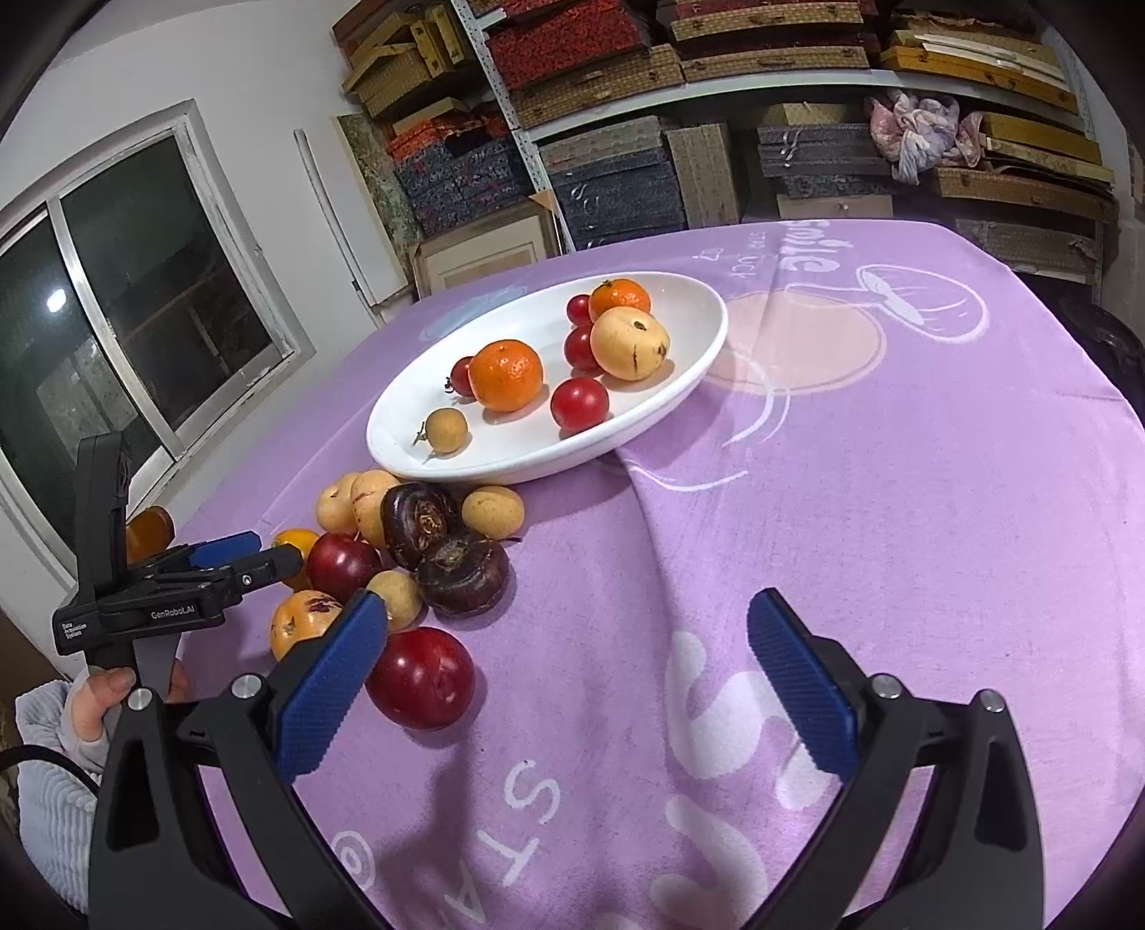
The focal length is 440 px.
less depth (the white oval plate vs the pale yellow fruit): The white oval plate
gripper opening for the pale yellow fruit: 4.8 centimeters
straight-line distance the white oval plate @ (502, 469) to the pale yellow fruit @ (628, 342): 10.7 centimeters
